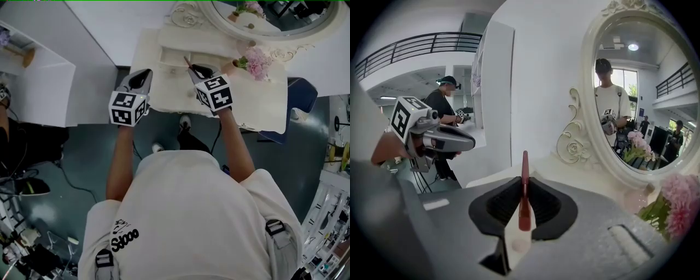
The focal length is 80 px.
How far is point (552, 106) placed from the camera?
38.8cm

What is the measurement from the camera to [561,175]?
0.293m

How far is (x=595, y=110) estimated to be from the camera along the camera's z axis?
0.698 feet

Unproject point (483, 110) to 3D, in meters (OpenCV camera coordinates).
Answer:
(-0.325, -0.212, 0.593)

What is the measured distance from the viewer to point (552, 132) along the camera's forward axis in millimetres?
422

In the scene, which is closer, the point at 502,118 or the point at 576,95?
the point at 576,95

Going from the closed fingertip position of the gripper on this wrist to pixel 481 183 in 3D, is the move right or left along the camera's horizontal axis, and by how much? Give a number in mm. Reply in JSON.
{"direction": "left", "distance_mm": 195}

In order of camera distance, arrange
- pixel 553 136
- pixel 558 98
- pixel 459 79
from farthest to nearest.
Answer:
pixel 459 79 → pixel 553 136 → pixel 558 98

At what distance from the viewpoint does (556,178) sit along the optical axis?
0.916 ft

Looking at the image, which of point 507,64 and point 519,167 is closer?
point 519,167

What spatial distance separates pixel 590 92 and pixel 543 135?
1.049 feet

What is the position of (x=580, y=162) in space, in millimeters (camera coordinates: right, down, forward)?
(228, 101, 291)

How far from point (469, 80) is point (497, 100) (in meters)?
3.925

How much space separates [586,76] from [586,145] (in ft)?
0.808

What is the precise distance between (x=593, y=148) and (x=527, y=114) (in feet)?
1.431

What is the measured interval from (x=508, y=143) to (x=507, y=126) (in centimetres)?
16.6

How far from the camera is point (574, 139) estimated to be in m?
0.300

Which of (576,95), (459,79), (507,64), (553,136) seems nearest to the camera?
(576,95)

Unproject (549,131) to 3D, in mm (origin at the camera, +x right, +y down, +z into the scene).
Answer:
(134, -34, 438)

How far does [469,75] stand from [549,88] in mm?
3980

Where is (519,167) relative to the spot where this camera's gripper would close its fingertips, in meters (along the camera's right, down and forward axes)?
(-0.025, 0.118, 0.359)

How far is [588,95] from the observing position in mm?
218

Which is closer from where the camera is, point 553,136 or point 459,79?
point 553,136

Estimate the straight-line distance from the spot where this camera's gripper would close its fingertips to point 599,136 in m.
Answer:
0.279

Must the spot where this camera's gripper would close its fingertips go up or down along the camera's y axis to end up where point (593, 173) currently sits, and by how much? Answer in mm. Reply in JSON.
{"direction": "down", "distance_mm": 84}

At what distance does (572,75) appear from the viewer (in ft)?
0.881

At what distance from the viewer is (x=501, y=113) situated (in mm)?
691
